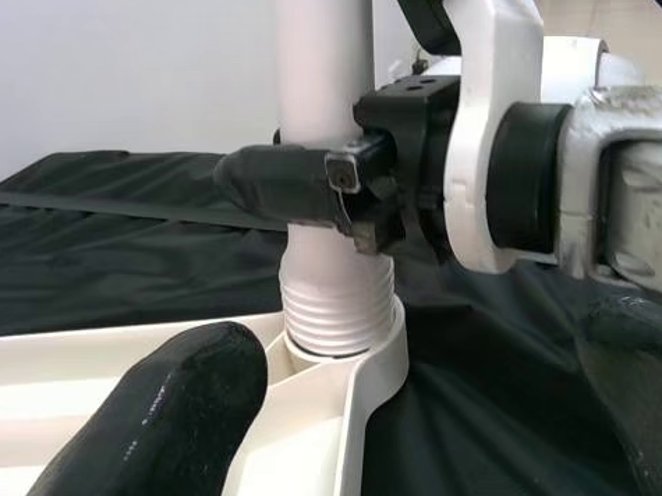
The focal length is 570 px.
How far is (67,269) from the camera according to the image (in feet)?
1.310

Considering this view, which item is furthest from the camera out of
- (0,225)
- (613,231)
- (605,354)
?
(0,225)

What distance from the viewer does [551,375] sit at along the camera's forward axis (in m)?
0.251

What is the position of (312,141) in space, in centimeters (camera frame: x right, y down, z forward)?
(-0.7, -3.9, 20.9)

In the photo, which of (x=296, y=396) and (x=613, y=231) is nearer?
(x=613, y=231)

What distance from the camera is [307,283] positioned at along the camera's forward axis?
0.242 metres

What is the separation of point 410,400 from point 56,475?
8.05 inches

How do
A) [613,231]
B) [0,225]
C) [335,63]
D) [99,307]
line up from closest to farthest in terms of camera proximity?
[613,231]
[335,63]
[99,307]
[0,225]

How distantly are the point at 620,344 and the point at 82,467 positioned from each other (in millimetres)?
76

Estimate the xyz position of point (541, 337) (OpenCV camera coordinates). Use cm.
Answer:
(10.2, 4.4, 27.0)

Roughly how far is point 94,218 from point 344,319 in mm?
302

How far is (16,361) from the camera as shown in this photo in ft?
0.917

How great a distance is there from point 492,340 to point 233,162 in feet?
0.496

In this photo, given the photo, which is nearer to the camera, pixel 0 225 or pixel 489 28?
pixel 489 28

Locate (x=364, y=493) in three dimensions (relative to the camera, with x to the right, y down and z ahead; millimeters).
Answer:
(13, 96, 219)

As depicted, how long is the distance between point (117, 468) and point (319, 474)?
0.162m

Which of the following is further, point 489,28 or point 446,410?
point 446,410

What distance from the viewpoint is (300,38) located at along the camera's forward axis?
19.8cm

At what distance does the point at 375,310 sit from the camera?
245 millimetres

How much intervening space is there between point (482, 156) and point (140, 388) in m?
0.124

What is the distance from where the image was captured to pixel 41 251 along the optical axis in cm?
43.1

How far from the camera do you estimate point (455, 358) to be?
0.270 m

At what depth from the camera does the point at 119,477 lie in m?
0.063
